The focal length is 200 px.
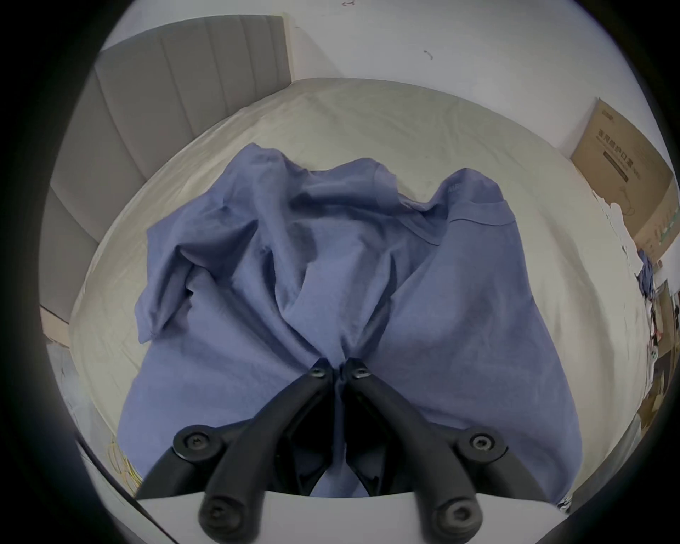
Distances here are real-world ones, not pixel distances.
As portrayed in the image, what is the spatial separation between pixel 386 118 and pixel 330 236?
31.1 cm

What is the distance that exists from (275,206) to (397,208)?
96 mm

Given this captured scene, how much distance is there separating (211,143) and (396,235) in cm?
38.0

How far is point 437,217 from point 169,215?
299 millimetres

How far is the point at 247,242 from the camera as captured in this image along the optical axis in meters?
0.144

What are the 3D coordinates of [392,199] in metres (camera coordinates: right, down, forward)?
(0.041, -0.058, 0.149)

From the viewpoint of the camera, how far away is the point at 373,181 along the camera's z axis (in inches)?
5.83

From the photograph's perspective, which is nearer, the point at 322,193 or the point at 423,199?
the point at 322,193

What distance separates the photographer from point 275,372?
10.3 cm

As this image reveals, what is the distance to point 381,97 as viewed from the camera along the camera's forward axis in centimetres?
37.8

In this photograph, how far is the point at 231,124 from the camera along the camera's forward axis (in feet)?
1.063

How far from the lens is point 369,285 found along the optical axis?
0.120 m

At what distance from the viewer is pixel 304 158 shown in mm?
220

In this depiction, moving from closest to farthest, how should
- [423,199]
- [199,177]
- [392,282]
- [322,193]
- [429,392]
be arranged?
[429,392] < [392,282] < [322,193] < [423,199] < [199,177]

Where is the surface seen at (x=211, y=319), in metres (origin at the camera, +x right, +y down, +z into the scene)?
(-0.084, 0.031, 0.112)

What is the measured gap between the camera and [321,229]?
0.143 m

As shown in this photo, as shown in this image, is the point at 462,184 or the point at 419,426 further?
the point at 462,184

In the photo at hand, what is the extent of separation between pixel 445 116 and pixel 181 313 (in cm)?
57.1

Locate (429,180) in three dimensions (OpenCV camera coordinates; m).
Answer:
(0.100, -0.104, 0.197)

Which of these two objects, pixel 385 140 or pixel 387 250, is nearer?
pixel 387 250

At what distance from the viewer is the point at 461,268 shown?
115mm

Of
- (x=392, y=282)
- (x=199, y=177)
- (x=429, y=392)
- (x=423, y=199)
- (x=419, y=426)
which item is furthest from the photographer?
(x=199, y=177)

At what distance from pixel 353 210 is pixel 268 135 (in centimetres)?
23.4
